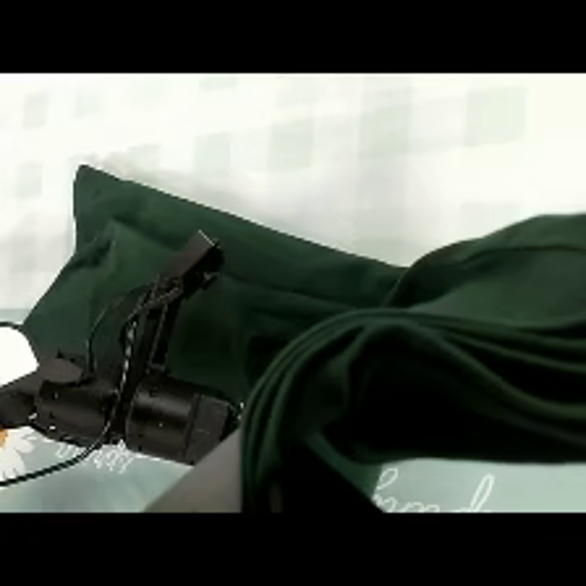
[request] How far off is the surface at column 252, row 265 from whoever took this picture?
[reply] About 477 mm.
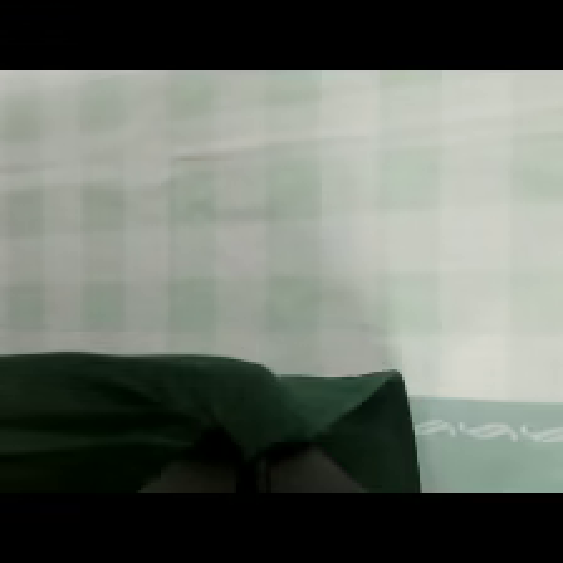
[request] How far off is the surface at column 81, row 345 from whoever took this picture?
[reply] About 466 mm.
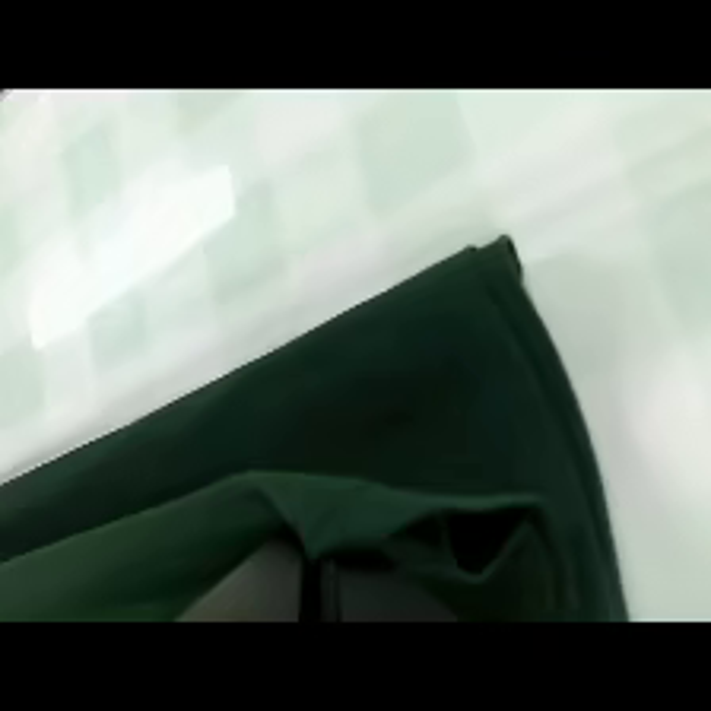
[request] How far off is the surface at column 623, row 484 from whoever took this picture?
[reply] About 192 mm.
